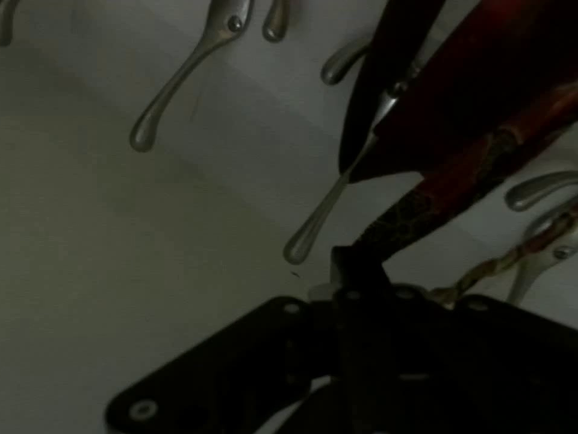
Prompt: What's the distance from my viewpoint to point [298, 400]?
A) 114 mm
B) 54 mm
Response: A

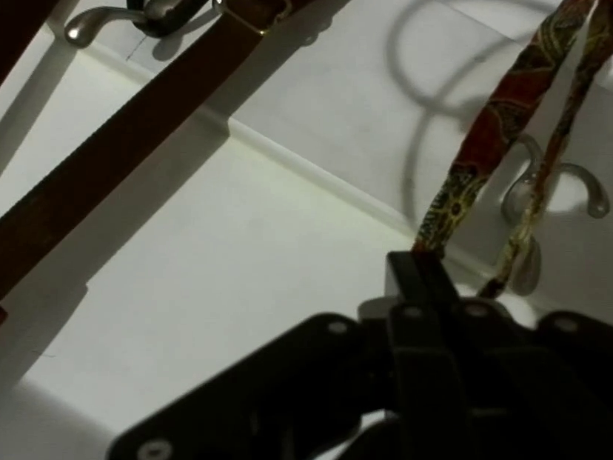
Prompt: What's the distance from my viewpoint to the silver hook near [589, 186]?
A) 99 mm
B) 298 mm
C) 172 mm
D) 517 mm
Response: B

